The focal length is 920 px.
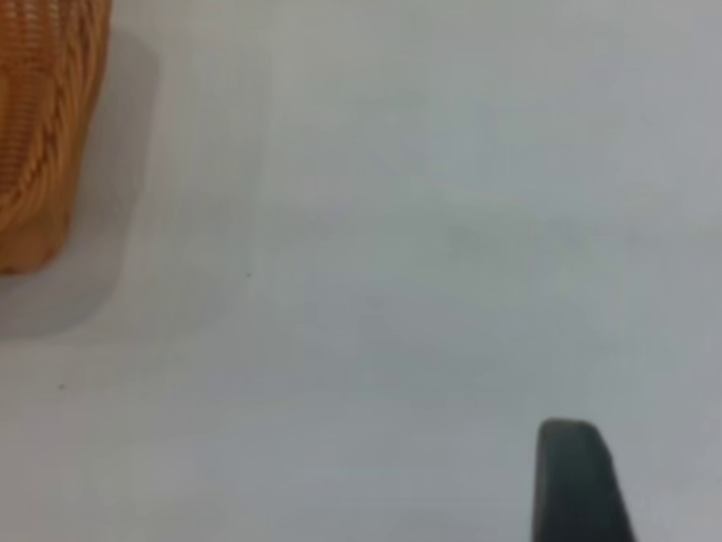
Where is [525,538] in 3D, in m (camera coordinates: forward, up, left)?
(0.414, -0.120, -0.074)

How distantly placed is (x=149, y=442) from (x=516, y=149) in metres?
0.255

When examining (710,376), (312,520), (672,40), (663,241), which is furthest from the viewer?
(672,40)

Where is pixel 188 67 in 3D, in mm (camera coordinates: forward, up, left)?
(547, 120, 102)

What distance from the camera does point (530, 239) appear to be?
49.2 centimetres

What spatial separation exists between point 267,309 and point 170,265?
0.057m

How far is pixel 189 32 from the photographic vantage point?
56.0cm

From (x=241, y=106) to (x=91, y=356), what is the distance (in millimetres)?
169

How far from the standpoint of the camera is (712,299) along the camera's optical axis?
18.72 inches

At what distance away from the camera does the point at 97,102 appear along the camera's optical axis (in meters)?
0.531

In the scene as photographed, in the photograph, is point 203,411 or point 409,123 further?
point 409,123

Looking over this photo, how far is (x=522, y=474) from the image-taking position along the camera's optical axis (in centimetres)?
42.8

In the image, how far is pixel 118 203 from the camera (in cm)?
49.8

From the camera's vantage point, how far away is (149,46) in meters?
0.554

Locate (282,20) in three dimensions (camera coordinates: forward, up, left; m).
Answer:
(0.567, 0.154, 0.048)

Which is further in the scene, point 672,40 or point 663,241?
point 672,40

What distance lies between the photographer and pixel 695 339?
464 mm

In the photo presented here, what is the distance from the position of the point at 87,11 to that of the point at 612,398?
0.315 metres

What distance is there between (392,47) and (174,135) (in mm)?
142

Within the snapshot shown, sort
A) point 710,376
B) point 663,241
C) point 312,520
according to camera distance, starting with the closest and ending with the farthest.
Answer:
point 312,520, point 710,376, point 663,241

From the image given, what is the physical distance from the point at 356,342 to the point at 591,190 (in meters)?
0.161

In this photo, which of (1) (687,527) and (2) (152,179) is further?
(2) (152,179)

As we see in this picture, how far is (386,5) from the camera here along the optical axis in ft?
1.888
